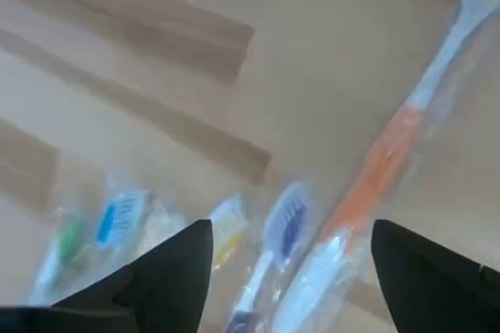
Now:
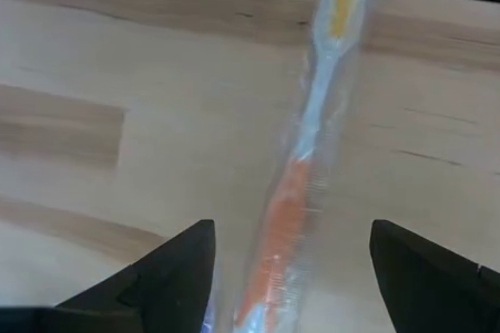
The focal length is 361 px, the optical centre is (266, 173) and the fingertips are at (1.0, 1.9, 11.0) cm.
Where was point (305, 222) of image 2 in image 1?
[403, 167]
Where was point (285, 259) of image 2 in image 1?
[377, 195]
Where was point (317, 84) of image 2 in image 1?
[452, 40]
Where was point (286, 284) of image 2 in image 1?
[372, 217]
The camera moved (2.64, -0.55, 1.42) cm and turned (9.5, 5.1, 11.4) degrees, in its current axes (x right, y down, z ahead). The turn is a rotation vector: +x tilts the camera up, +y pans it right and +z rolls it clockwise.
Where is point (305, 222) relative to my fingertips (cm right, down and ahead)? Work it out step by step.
Same point in image 1: (403, 167)
Lens distortion: small
Without the rotation = (403, 167) rotated by (-9.5, -5.1, -11.4) degrees = (370, 203)
Disparity in x = 370 − 305 = 65 px
Pixels from centre = 370 − 266 = 104 px
Depth = (focal length × move right − pixels from centre × move ahead) / disparity = (361 × 2.64 − 104 × 1.42) / 65 = (953.04 − 147.68) / 65 = 805.36 / 65 = 12.4 cm
Right of the camera = (x − centre x) × depth / focal length = (305 − 266) × 12.4 / 361 = 1.3 cm
Down from the camera = (y − centre y) × depth / focal length = (222 − 173) × 12.4 / 361 = 1.7 cm
Offset = (right, down, depth) − fingertips = (1.3, 1.7, 12.4) − (1.0, 1.9, 11.0) = (0.3, -0.2, 1.4) cm
Would the fingertips close on that exact spot? maybe
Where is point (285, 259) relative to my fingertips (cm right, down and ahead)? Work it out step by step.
Same point in image 1: (377, 195)
Lens distortion: small
Without the rotation = (377, 195) rotated by (-9.5, -5.1, -11.4) degrees = (353, 235)
Disparity in x = 353 − 285 = 68 px
Pixels from centre = 353 − 266 = 87 px
Depth = (focal length × move right − pixels from centre × move ahead) / disparity = (361 × 2.64 − 87 × 1.42) / 68 = (953.04 − 123.54) / 68 = 829.5 / 68 = 12.2 cm
Right of the camera = (x − centre x) × depth / focal length = (285 − 266) × 12.2 / 361 = 0.6 cm
Down from the camera = (y − centre y) × depth / focal length = (259 − 173) × 12.2 / 361 = 2.9 cm
Offset = (right, down, depth) − fingertips = (0.6, 2.9, 12.2) − (1.0, 1.9, 11.0) = (-0.4, 1.0, 1.2) cm
Would the fingertips close on that exact spot? maybe
